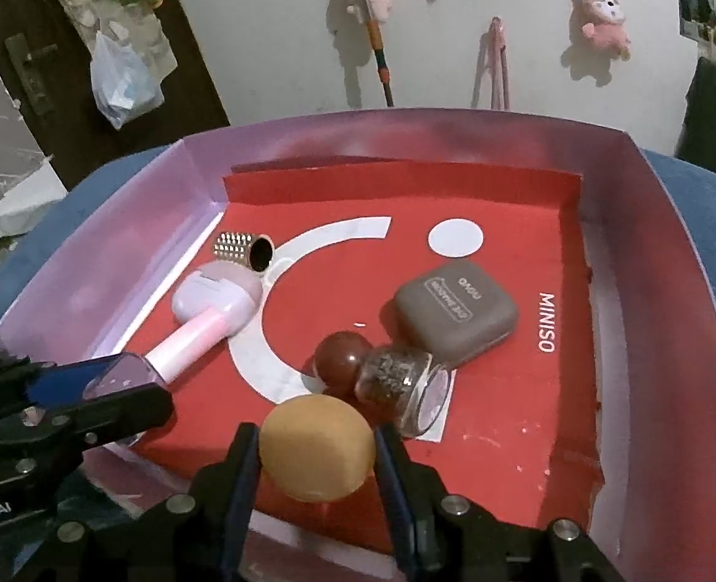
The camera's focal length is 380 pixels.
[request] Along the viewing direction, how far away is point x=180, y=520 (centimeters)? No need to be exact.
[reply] About 6 centimeters.
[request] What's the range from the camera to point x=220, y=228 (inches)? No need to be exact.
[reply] That's 11 inches.
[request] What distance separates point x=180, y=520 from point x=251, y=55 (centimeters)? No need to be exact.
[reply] 152 centimeters
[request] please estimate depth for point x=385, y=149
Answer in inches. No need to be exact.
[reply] Roughly 9 inches.
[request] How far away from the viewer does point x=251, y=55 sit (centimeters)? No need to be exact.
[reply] Point x=251, y=55 sits about 120 centimeters away.
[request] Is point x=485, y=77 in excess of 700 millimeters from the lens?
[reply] Yes.
